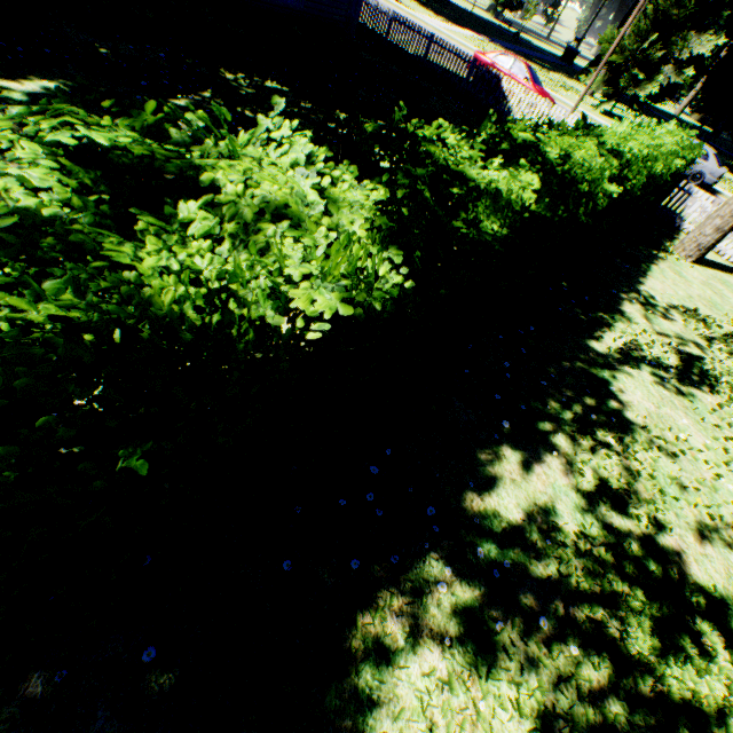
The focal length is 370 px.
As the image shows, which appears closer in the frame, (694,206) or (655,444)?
(655,444)

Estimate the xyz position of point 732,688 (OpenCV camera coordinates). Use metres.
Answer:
(3.38, 2.98, 3.38)

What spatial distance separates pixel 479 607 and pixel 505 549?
64 cm

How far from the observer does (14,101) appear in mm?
5656

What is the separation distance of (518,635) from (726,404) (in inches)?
255

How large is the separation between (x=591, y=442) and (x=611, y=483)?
57cm

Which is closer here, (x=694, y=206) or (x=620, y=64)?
(x=694, y=206)

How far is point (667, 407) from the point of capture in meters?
6.05

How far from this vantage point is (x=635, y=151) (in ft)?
23.9

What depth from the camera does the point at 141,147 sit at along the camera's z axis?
180 cm

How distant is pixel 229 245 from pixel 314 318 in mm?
529

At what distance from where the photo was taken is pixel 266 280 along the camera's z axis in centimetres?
168

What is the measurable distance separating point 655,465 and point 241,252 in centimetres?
588

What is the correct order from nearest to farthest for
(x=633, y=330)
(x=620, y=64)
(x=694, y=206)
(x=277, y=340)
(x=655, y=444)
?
(x=277, y=340), (x=655, y=444), (x=633, y=330), (x=694, y=206), (x=620, y=64)

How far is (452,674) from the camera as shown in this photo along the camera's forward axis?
2.77 meters

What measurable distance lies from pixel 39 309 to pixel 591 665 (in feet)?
15.0

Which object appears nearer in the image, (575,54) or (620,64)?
(620,64)

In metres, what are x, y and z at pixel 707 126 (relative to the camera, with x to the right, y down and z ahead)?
(62.87, -44.27, 67.62)

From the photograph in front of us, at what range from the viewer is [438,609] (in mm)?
3080

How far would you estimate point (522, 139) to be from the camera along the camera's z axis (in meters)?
4.57

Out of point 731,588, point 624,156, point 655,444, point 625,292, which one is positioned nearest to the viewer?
point 731,588

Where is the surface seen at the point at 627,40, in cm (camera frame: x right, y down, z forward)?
(1777, -2223, 2500)

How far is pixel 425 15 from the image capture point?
33.4m
